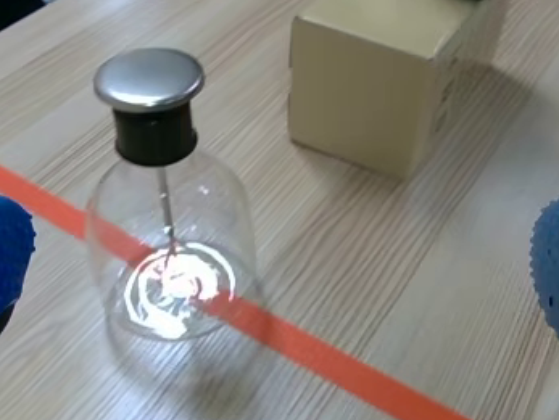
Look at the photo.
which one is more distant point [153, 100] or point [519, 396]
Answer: Point [519, 396] is the farther one.
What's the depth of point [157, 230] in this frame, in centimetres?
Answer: 31.4 centimetres or so.
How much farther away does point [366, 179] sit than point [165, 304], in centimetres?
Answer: That's about 11.6 centimetres.
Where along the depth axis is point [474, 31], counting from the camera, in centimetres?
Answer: I'd say 44.1 centimetres.
